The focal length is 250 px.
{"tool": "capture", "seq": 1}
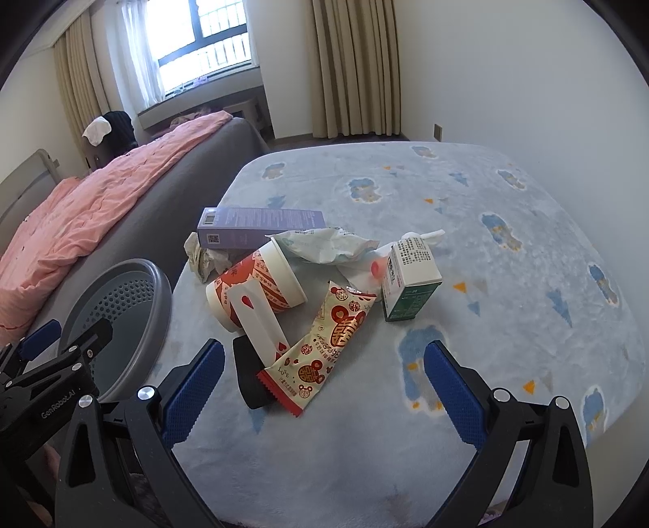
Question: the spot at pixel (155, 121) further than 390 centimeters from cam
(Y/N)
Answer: N.

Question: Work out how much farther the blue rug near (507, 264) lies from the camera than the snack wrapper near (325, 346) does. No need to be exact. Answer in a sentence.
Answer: The additional distance from the camera to the blue rug near (507, 264), beyond the snack wrapper near (325, 346), is 6 centimeters.

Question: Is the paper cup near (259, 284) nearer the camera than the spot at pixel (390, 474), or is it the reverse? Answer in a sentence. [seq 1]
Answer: The nearer to the camera, of the paper cup near (259, 284) and the spot at pixel (390, 474), is the spot at pixel (390, 474).

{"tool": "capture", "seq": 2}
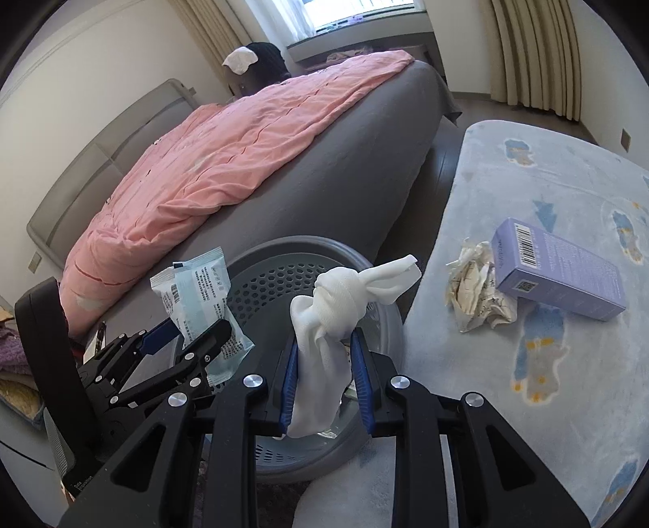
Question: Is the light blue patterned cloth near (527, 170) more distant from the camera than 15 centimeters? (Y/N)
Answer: Y.

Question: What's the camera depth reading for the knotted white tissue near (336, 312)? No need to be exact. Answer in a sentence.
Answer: From the lens, the knotted white tissue near (336, 312) is about 11 centimeters away.

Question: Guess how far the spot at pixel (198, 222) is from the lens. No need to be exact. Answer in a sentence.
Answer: Measured from the camera, the spot at pixel (198, 222) is 37 centimeters away.

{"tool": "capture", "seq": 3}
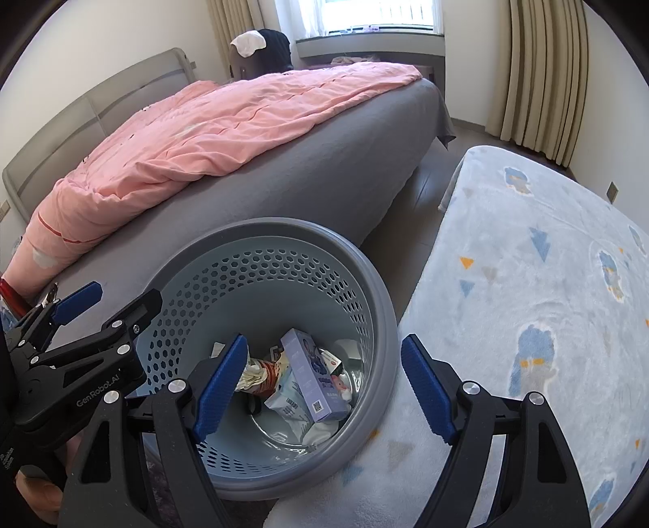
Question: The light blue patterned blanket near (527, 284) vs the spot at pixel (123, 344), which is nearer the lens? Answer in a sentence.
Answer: In the comparison between the light blue patterned blanket near (527, 284) and the spot at pixel (123, 344), the closer to the camera is the spot at pixel (123, 344).

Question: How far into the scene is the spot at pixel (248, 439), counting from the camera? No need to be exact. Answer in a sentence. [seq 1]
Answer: The depth of the spot at pixel (248, 439) is 17 centimeters.

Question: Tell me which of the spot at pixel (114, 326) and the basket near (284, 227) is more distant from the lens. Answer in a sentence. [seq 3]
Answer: Comparing how far the spot at pixel (114, 326) and the basket near (284, 227) are from the camera, the farther is the basket near (284, 227).

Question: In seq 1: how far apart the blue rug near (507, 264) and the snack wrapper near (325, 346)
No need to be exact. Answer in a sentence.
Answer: The blue rug near (507, 264) and the snack wrapper near (325, 346) sit about 25 centimeters from each other.

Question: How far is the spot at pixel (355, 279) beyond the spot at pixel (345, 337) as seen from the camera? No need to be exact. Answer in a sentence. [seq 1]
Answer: The depth gap between the spot at pixel (345, 337) and the farther spot at pixel (355, 279) is 6 centimeters.

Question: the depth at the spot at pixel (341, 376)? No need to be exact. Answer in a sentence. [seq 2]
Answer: The range from the camera to the spot at pixel (341, 376) is 11 centimeters.

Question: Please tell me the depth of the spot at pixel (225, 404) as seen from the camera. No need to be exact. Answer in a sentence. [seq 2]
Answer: The range from the camera to the spot at pixel (225, 404) is 6 centimeters.

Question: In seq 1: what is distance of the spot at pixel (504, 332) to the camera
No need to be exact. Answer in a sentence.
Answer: The distance between the lens and the spot at pixel (504, 332) is 20 centimeters.

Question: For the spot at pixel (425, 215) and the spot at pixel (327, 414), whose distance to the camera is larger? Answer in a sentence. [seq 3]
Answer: Given the spot at pixel (425, 215) and the spot at pixel (327, 414), the farther one from the lens is the spot at pixel (425, 215).

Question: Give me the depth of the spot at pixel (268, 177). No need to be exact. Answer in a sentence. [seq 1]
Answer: The z-distance from the camera to the spot at pixel (268, 177) is 47 centimeters.

